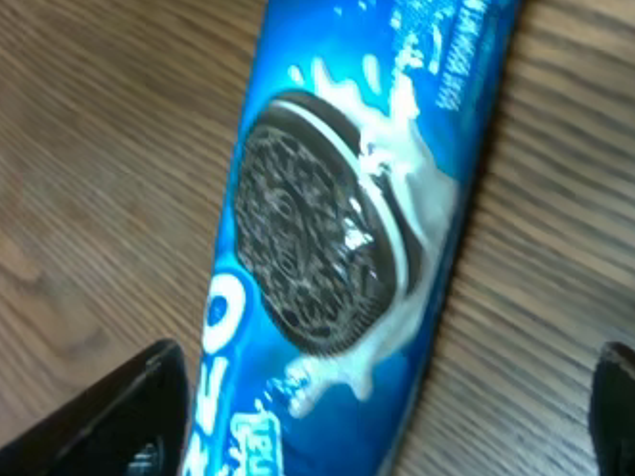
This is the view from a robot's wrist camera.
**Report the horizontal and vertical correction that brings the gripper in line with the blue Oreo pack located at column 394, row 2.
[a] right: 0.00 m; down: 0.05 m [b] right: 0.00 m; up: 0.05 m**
b

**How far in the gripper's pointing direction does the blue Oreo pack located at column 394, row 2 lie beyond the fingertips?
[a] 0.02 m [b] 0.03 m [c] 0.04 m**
c

